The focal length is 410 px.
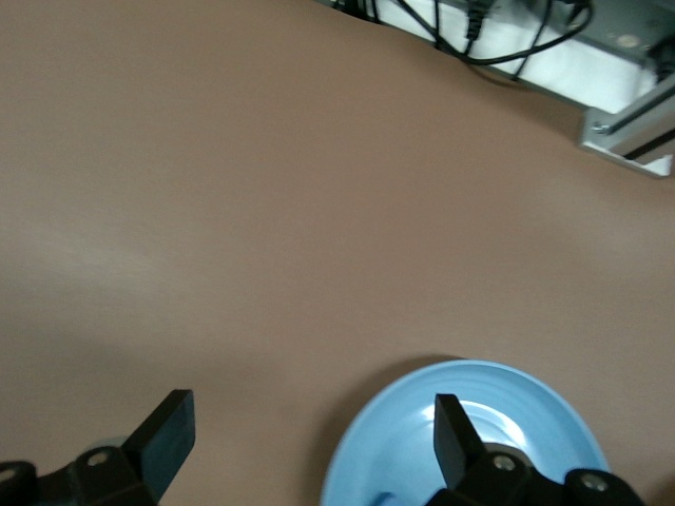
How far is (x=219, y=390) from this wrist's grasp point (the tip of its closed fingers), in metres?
0.138

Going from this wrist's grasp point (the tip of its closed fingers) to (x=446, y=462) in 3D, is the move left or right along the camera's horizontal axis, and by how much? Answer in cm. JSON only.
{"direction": "right", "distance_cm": 4.4}

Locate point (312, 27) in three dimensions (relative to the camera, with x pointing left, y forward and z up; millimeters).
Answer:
(24, 347, 196)

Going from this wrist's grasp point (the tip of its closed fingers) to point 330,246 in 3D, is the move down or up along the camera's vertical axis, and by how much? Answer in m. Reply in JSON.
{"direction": "up", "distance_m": 0.071}

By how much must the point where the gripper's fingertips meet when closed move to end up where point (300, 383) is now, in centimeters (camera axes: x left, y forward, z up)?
(1.8, 12.2, -2.6)

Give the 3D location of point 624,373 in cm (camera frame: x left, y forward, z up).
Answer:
(-22.4, 31.9, -9.2)

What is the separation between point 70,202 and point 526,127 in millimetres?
370

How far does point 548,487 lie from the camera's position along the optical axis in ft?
0.334

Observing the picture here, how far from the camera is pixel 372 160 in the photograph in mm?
329

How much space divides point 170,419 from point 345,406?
175mm

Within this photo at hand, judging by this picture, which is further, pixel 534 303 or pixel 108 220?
pixel 534 303

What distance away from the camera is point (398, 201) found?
0.324 meters

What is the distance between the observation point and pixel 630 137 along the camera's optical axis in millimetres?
325

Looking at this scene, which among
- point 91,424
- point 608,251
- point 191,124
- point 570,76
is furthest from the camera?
point 570,76

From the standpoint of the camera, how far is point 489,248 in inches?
12.84

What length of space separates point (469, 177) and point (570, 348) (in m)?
0.157

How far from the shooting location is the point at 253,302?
0.963ft

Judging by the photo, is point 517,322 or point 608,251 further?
point 608,251

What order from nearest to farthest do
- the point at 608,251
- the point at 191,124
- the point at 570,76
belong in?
the point at 191,124
the point at 608,251
the point at 570,76

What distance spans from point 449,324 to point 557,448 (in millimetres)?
113

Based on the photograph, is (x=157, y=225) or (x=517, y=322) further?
(x=517, y=322)

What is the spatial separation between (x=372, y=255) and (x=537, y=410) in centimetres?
16.2

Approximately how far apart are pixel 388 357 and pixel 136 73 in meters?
0.293

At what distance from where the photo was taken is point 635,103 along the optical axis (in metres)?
0.322

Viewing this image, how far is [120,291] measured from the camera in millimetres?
283

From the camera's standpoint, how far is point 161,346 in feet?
0.917

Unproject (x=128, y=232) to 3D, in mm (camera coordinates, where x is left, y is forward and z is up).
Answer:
(153, 292, 18)
